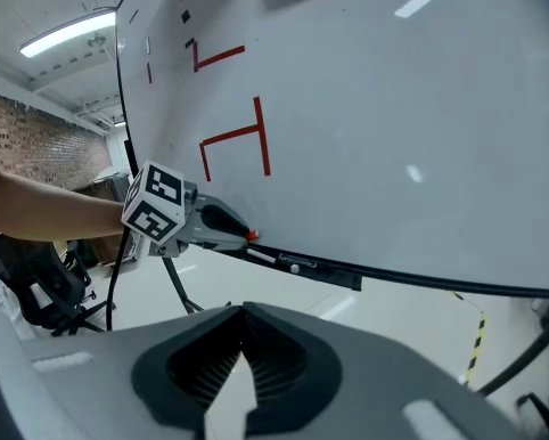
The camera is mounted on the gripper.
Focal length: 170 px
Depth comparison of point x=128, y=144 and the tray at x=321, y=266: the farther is point x=128, y=144.
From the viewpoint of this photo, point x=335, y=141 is 21.5 centimetres away.
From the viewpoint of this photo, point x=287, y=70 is 19.5 centimetres away.
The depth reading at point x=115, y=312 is 121.1 centimetres.
